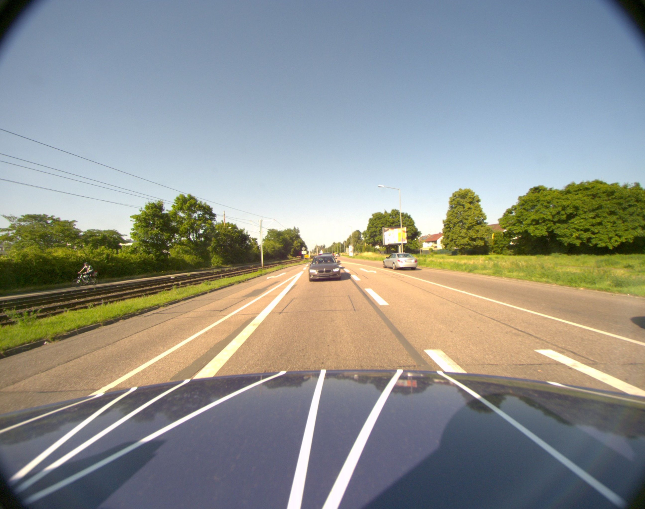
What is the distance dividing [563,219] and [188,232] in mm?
51993

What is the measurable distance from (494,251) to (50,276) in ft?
223

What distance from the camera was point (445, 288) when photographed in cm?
982

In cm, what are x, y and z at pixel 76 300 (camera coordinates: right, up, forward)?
(-1240, -216, 1135)

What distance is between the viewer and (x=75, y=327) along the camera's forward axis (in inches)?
233

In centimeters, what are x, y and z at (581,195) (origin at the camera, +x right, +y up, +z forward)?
(3342, 796, 2933)

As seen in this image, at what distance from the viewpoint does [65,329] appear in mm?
5730

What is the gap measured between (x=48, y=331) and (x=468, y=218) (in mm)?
57960

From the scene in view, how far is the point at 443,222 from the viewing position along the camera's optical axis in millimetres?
50383

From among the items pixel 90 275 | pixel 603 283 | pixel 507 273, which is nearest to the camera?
pixel 603 283

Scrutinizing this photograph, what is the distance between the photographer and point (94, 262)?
67.5ft

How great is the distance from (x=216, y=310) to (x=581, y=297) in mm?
12077

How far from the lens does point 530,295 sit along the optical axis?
7947 mm

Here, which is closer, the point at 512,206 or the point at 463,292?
the point at 463,292

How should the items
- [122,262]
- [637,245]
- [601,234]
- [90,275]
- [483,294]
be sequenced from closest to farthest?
[483,294], [90,275], [122,262], [601,234], [637,245]

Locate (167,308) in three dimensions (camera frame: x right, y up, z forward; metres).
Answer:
(-5.70, -1.88, 8.27)

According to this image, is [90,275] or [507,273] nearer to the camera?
[507,273]

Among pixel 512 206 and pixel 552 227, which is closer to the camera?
pixel 552 227

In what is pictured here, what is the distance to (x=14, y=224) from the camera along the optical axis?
5656 cm

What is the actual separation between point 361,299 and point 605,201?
40906mm

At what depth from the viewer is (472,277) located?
1331cm

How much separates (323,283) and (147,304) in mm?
7751

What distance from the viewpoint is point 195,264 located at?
115ft
